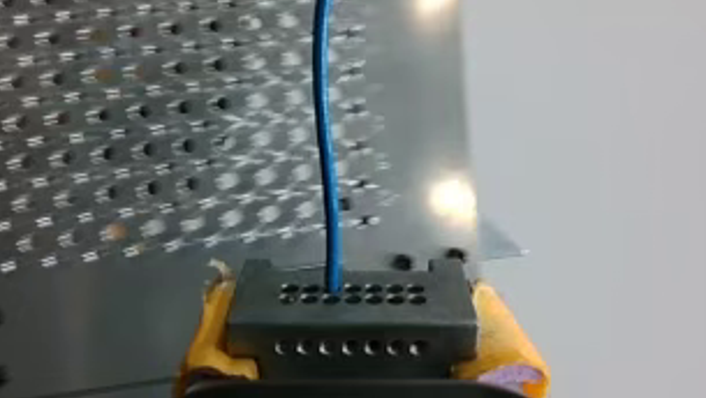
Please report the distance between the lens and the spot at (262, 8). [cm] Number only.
36.2
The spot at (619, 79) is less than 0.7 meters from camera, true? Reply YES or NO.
YES
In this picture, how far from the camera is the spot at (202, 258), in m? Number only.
0.361
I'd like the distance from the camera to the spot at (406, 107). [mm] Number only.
374
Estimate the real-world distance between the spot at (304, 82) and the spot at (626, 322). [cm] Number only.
23.8
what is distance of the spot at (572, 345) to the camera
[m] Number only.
0.415
